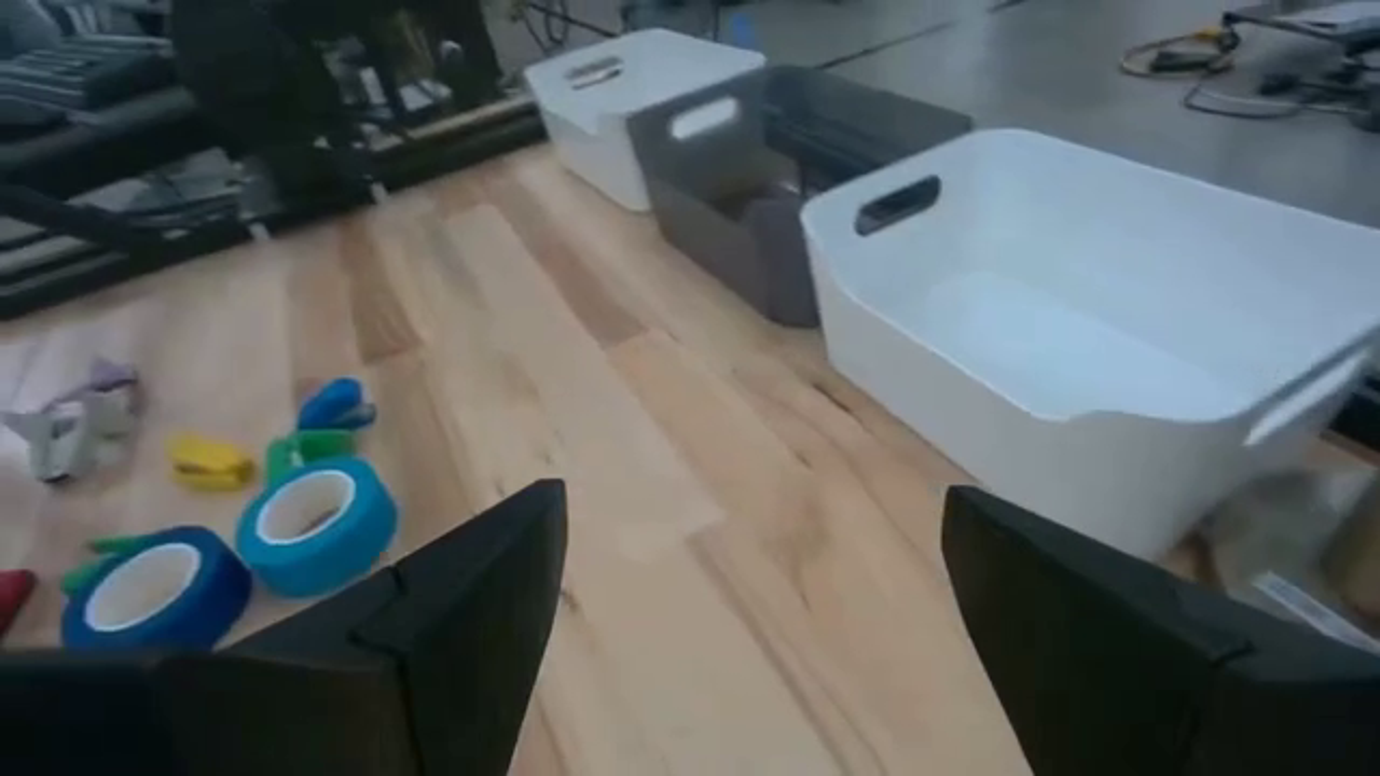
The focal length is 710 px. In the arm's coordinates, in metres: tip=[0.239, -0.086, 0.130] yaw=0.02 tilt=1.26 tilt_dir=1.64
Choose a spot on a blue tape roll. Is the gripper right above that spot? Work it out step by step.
Blue tape roll: pixel (318, 524)
Where the gripper would land: below the image
Offset right in the image: about -0.204 m
Offset up in the image: about 0.137 m
Image right, in the arm's axes = (cos(yaw), sin(yaw)) = (cos(0.02), sin(0.02)) = (1.000, 0.020)
Image up, in the arm's axes = (-sin(yaw), cos(yaw)) = (-0.020, 1.000)
Move = offset right * image right + offset up * image up = -0.204 * (1.000, 0.020) + 0.137 * (-0.020, 1.000) = (-0.207, 0.133) m
New position = tip + move = (0.239, -0.086) + (-0.207, 0.133) = (0.032, 0.047) m
Length of the move = sqrt((-0.207)^2 + 0.133^2) = 0.246 m
Lined up (within 0.02 m)? 0.246 >= 0.02, so no
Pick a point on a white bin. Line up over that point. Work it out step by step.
White bin: pixel (1105, 320)
Where the gripper would land: below the image
Offset right in the image: about 0.176 m
Offset up in the image: about 0.223 m
Image right, in the arm's axes = (cos(yaw), sin(yaw)) = (cos(0.02), sin(0.02)) = (1.000, 0.020)
Image up, in the arm's axes = (-sin(yaw), cos(yaw)) = (-0.020, 1.000)
Move = offset right * image right + offset up * image up = 0.176 * (1.000, 0.020) + 0.223 * (-0.020, 1.000) = (0.172, 0.227) m
New position = tip + move = (0.239, -0.086) + (0.172, 0.227) = (0.411, 0.141) m
Length of the move = sqrt(0.172^2 + 0.227^2) = 0.285 m
Lined up already (within 0.02 m)? 0.285 >= 0.02, so no
